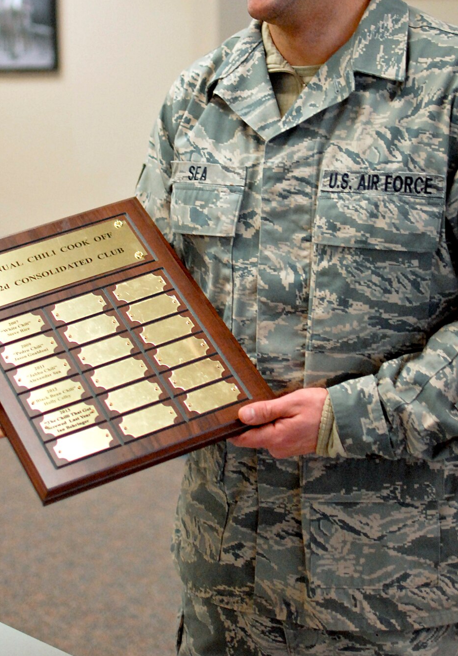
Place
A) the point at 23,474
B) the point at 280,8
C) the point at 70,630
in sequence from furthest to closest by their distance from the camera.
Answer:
1. the point at 23,474
2. the point at 70,630
3. the point at 280,8

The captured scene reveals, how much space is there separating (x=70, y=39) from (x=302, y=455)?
295 centimetres

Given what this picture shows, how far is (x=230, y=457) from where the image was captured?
1308 mm

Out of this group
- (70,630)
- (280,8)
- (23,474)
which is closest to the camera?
(280,8)

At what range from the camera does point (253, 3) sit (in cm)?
118

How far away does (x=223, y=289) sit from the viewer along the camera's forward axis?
1.30 meters

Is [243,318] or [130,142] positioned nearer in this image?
[243,318]

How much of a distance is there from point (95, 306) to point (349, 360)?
13.1 inches

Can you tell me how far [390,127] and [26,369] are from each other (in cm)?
54

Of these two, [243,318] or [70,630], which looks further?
[70,630]

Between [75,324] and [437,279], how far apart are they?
0.46 metres

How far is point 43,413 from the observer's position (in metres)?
1.12

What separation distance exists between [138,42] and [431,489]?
266 cm

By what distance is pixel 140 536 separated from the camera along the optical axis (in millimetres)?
3012

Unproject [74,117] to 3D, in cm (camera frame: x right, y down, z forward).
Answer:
(-63, -86, 382)

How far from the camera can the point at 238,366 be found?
1.19m

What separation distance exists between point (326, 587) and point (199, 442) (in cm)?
28

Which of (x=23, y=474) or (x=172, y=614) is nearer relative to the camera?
(x=172, y=614)

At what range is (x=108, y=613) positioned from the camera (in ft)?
8.46

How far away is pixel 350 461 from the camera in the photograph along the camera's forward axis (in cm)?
124

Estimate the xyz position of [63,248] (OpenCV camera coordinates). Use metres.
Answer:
(-0.22, -0.11, 1.25)

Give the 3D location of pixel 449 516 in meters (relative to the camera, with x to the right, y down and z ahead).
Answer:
(0.29, 0.24, 1.23)

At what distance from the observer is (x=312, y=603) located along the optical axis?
1.24 m
